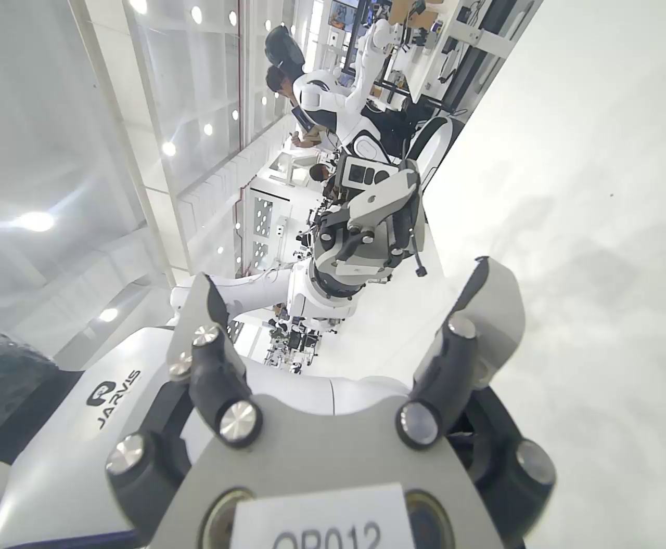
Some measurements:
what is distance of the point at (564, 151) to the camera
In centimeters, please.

23.7

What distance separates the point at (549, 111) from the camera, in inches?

10.6

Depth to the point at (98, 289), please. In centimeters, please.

342.7

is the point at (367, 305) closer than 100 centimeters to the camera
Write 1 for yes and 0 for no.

0

